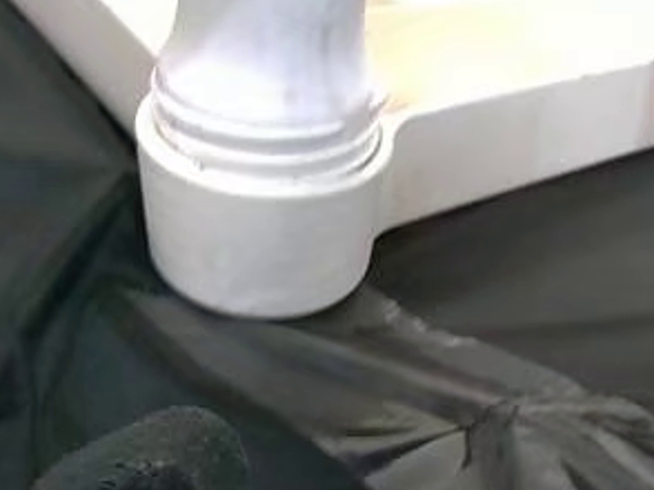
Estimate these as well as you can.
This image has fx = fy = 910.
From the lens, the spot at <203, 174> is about 20.6 cm away.
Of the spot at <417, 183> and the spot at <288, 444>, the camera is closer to the spot at <288, 444>.
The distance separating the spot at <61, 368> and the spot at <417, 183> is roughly 10.4 cm.
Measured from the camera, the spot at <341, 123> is 20.4 cm away.
